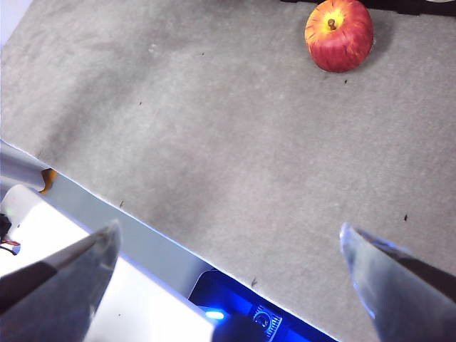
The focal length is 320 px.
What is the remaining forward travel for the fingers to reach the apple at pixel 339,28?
Roughly 24.2 cm.

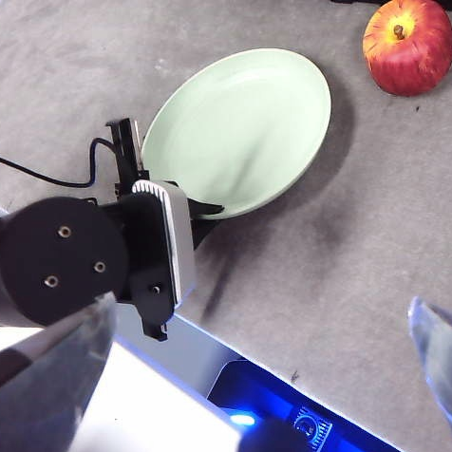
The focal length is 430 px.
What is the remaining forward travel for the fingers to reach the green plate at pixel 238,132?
Roughly 33.8 cm.

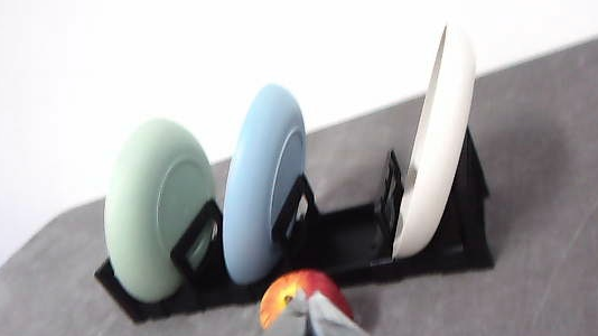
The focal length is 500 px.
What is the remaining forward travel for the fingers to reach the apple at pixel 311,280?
Roughly 23.0 cm.

